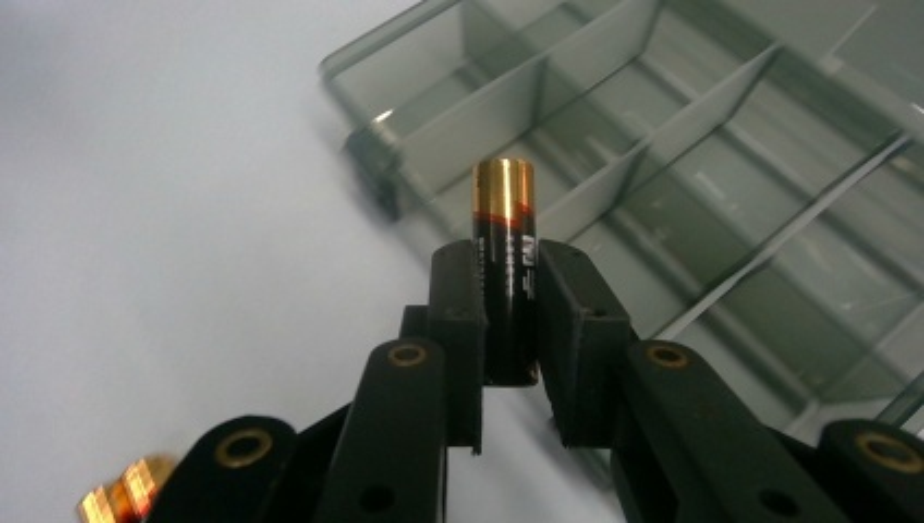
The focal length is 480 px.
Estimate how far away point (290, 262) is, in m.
0.19
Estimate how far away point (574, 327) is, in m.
0.07
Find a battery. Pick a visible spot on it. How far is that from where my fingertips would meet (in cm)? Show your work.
Where the fingertips would meet: pixel (498, 288), depth ≈ 11.2 cm
Battery: pixel (504, 262), depth ≈ 9.7 cm
Ahead = object depth - fingertip depth = 9.7 - 11.2 = -1.5 cm
Right of the fingertips ≈ 0.0 cm
Down from the fingertips ≈ -0.6 cm
Total distance = √(ahead² + right² + down²) = √((-1.5)² + 0.0² + (-0.6)²) = 1.6 cm
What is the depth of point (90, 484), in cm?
16.2
